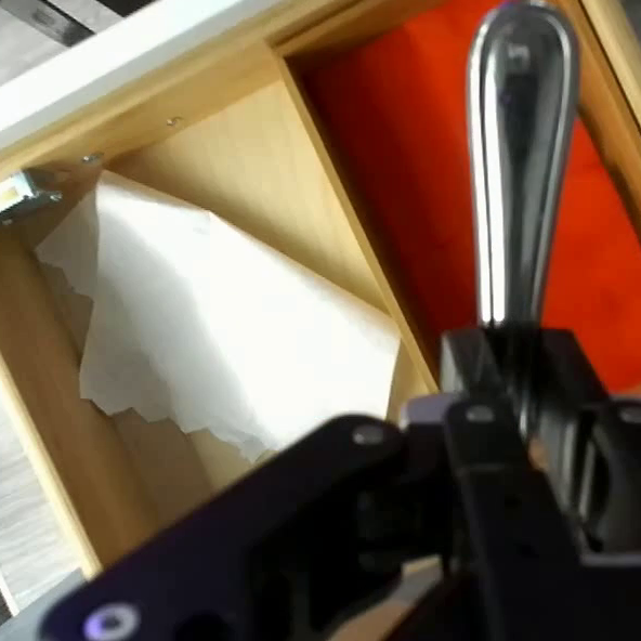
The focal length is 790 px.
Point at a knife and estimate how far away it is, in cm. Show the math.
Location: (523, 158)
Endpoints: (470, 162), (567, 162)
Span in the image = 567 − 470 = 97 px
True span ≈ 1.9 cm
Distance from the camera = focal length × true span ÷ span in the image = 790 × 1.9 ÷ 97 = 15.5 cm
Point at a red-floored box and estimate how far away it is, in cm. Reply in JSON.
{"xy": [393, 130], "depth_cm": 46.6}
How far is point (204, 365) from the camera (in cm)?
49.6
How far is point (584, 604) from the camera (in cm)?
7.8
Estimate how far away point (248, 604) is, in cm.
8.9
